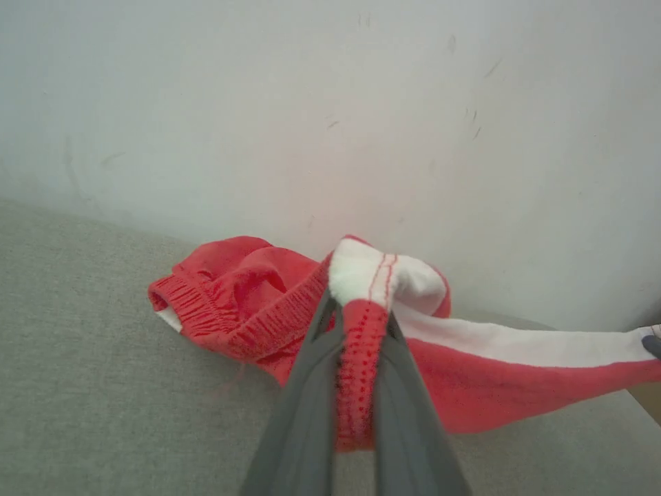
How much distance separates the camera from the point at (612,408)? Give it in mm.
337 mm

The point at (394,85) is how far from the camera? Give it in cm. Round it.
37 cm

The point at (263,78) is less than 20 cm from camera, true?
no

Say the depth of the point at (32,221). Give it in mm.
260 mm

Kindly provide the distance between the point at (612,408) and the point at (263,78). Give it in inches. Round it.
20 in

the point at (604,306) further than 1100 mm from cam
no

